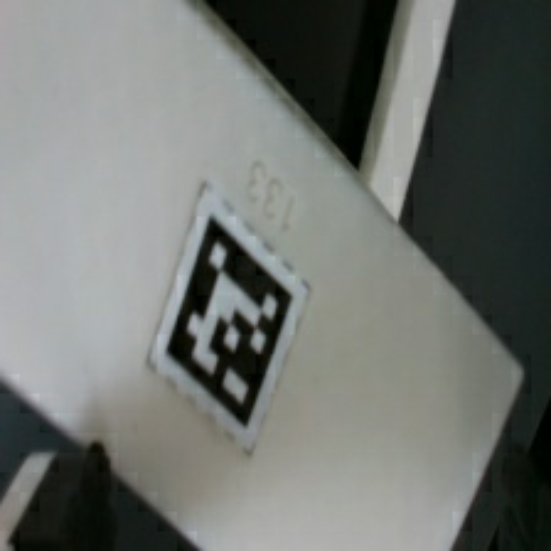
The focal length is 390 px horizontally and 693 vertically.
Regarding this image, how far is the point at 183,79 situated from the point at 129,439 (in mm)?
45

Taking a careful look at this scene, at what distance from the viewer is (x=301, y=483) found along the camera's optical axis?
8.9cm

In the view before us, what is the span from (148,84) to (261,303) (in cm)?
3.3

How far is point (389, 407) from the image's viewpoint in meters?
0.088

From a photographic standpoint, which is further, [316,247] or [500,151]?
[500,151]

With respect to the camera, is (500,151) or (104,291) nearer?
(104,291)

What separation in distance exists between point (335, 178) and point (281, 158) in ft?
0.037

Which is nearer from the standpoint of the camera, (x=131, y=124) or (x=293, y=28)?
(x=131, y=124)

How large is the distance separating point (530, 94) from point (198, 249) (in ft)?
0.821

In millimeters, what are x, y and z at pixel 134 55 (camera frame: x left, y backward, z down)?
(28, -74, -23)

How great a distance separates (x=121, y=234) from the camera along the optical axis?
78mm

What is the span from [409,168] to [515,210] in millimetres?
94

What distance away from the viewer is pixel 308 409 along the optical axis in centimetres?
8.6

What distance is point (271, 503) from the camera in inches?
3.50

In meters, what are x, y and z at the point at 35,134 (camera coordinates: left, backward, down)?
(0.047, -0.075, -0.015)

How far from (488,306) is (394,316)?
221mm

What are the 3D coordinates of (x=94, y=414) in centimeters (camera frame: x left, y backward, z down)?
(3.9, -8.3, 1.7)

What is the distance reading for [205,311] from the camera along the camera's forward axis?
82mm

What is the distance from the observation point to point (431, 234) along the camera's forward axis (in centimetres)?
25.9

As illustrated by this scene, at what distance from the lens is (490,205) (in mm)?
258

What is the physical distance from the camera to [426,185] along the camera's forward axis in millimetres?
253
